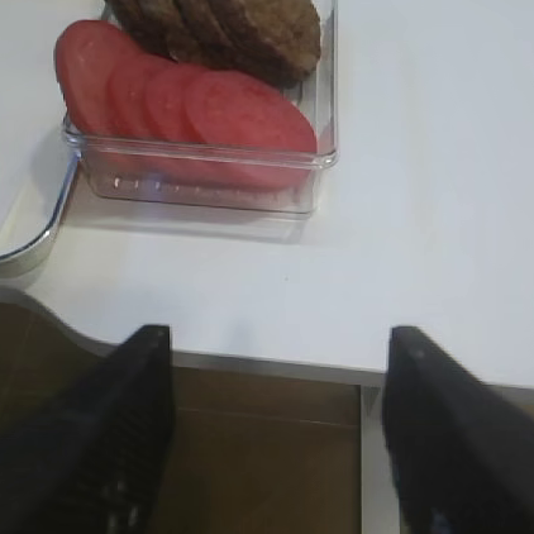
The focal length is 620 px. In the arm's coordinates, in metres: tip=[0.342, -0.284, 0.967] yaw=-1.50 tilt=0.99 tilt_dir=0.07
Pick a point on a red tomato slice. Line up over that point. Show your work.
Red tomato slice: pixel (90, 48)
Where the gripper would land: (276, 525)
Gap right in the image ≈ -0.097 m
Gap up in the image ≈ 0.208 m
Image right, in the arm's axes = (cos(yaw), sin(yaw)) = (cos(-1.50), sin(-1.50)) = (0.071, -0.997)
Image up, in the arm's axes = (-sin(yaw), cos(yaw)) = (0.997, 0.071)
Move = gap right · image right + gap up · image up = -0.097 · (0.071, -0.997) + 0.208 · (0.997, 0.071) = (0.200, 0.111) m
New position = tip + move = (0.342, -0.284) + (0.200, 0.111) = (0.542, -0.173) m
Distance to move = √(0.200² + 0.111²) = 0.229 m
Already lined up (within 0.02 m)? 0.229 ≥ 0.02, so no
